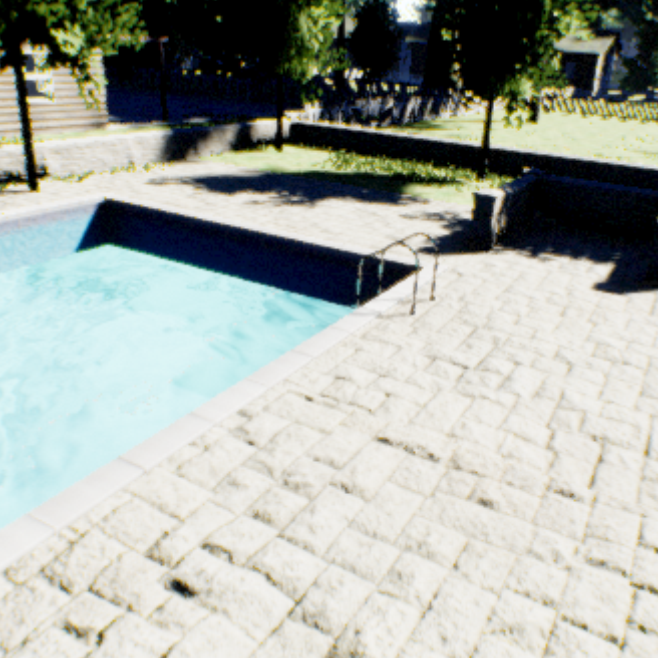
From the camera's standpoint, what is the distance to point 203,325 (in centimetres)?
1376

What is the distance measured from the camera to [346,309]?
1169 cm

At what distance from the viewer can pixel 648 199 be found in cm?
1268

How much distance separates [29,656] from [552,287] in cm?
849

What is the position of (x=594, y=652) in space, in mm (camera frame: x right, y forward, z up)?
(1632, 3858, -1969)

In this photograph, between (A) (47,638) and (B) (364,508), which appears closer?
(A) (47,638)

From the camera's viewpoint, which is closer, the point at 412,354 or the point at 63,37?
the point at 412,354

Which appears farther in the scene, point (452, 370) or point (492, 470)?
point (452, 370)

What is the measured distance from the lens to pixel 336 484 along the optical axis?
5.30m

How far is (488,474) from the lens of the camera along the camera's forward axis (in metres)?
5.47

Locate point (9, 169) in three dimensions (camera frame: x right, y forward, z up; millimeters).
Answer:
(-6967, 14561, 3533)

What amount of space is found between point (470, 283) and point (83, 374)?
703 centimetres

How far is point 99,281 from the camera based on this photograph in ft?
47.6

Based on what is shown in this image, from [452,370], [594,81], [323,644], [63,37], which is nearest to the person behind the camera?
[323,644]

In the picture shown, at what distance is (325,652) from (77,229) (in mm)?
11797

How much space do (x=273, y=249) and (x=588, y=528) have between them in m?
8.41

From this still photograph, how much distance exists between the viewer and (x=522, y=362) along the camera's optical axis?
750cm

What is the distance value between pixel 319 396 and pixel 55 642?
10.8ft

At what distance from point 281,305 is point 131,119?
59.8ft

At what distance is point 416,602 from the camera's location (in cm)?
419

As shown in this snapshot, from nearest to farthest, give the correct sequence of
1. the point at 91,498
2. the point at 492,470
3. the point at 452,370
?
the point at 91,498 < the point at 492,470 < the point at 452,370

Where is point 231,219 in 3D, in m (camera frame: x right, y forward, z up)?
(-1.89, 12.90, 2.20)

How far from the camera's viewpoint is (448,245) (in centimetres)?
1191
